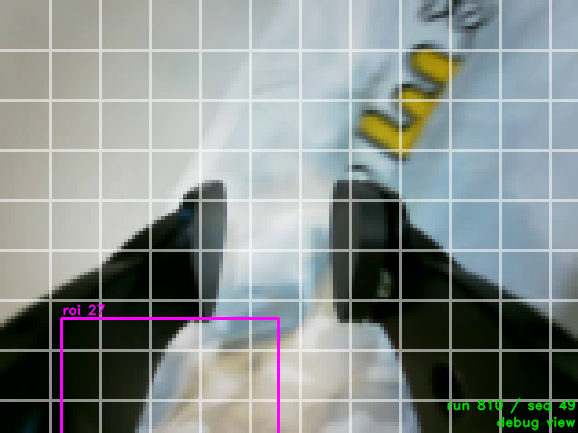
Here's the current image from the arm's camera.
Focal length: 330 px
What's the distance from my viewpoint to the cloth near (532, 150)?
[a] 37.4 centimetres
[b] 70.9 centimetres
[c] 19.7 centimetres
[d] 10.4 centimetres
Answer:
c
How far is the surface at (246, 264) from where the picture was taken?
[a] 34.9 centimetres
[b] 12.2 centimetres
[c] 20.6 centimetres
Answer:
c
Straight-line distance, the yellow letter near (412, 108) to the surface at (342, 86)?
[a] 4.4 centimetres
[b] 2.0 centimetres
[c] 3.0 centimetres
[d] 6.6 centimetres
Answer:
a
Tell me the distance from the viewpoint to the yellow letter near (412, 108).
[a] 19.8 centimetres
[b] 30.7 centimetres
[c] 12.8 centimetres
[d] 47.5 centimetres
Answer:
a
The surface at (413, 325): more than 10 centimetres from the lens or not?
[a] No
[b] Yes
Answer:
a
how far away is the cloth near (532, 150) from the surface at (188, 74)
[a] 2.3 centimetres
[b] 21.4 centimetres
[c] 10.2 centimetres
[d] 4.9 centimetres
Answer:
b
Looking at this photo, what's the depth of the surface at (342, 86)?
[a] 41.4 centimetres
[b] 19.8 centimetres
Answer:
b
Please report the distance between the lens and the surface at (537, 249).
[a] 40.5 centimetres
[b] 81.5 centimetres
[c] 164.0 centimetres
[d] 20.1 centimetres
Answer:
d
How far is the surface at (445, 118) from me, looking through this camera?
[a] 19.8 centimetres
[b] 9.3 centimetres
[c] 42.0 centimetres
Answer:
a
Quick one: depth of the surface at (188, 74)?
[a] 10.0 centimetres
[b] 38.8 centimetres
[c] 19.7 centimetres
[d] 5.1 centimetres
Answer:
c
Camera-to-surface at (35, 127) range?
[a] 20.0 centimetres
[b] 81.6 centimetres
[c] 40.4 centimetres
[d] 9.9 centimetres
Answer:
a
